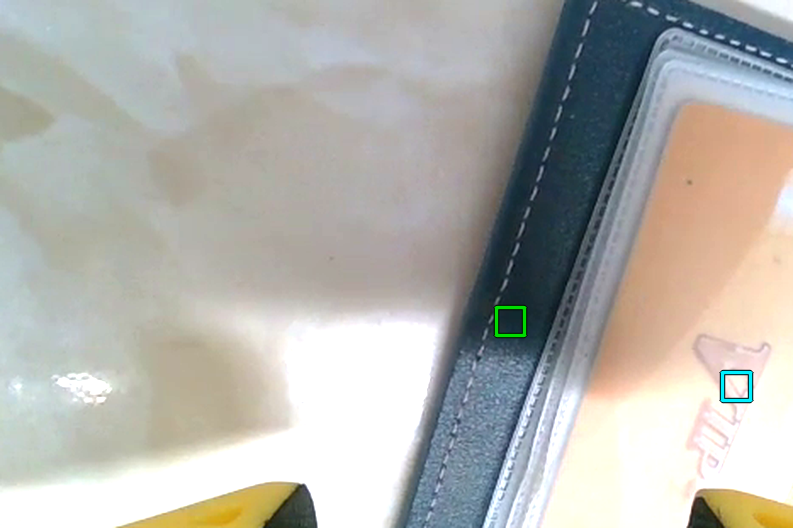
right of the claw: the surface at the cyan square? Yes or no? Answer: yes
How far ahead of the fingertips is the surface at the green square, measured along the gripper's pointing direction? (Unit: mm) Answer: Approximately 25 mm.
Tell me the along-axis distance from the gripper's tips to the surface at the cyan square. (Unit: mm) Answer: 26 mm along the approach axis.
